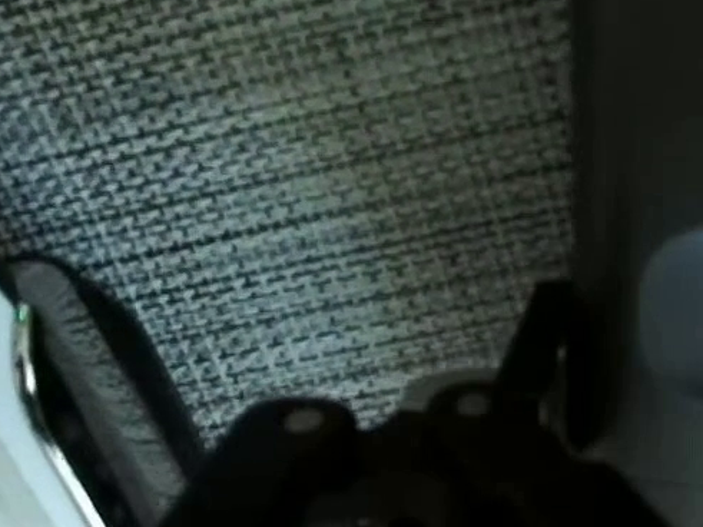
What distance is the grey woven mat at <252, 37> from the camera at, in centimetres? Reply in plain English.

The grey woven mat at <252, 37> has a depth from the camera of 15.3 centimetres.

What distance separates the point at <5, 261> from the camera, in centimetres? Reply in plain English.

The camera sees the point at <5, 261> at a depth of 17.5 centimetres.

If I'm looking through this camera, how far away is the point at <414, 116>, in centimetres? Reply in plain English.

The z-distance from the camera to the point at <414, 116> is 15.4 centimetres.

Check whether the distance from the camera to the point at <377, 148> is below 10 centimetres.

no

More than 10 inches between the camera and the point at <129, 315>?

no

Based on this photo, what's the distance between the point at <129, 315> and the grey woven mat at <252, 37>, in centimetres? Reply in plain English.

Measured point to point, the point at <129, 315> and the grey woven mat at <252, 37> are 5.2 centimetres apart.

